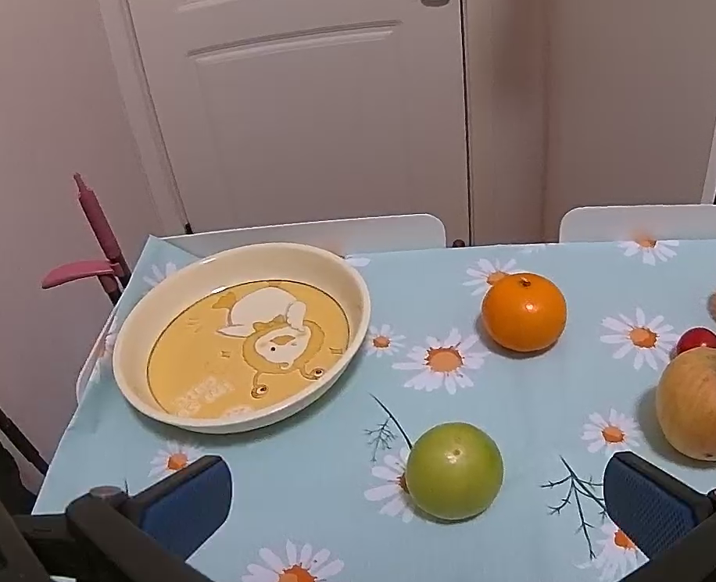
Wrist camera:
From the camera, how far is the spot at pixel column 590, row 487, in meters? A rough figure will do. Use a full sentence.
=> Seen from the camera, the spot at pixel column 590, row 487 lies at a depth of 0.31 meters.
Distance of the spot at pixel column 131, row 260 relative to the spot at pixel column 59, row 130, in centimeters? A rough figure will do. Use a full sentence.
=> Going straight from the spot at pixel column 59, row 130 to the spot at pixel column 131, row 260 covers 41 centimeters.
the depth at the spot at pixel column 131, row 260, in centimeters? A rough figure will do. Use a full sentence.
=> From where the picture was taken, the spot at pixel column 131, row 260 is about 137 centimeters away.
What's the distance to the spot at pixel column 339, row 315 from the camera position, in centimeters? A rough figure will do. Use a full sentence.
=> The depth of the spot at pixel column 339, row 315 is 46 centimeters.
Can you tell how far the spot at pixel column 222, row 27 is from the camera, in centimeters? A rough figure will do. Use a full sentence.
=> The distance from the camera to the spot at pixel column 222, row 27 is 122 centimeters.
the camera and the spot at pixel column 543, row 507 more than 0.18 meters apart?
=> yep
